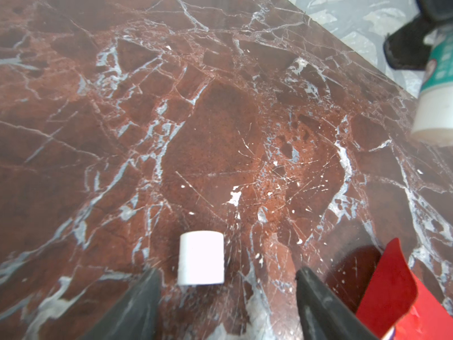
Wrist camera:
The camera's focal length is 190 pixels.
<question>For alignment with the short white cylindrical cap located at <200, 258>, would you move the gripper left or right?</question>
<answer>left</answer>
